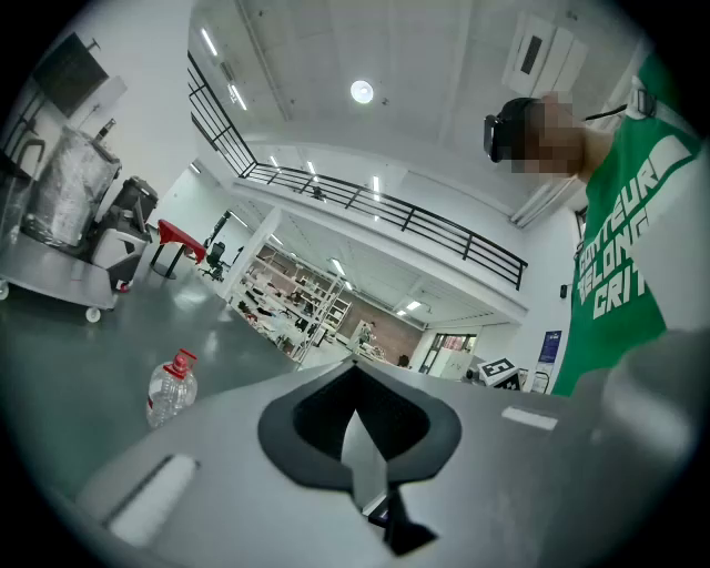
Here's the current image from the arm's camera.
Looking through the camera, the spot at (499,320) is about 279 cm away.
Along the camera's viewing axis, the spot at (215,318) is 216 cm out.
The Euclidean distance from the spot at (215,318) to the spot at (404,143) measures 563 cm.
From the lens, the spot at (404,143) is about 359 cm away.
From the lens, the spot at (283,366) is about 218 cm away.
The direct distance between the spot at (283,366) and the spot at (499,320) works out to 409 cm.
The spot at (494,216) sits 321 cm from the camera.
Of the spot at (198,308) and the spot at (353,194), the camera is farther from the spot at (353,194).
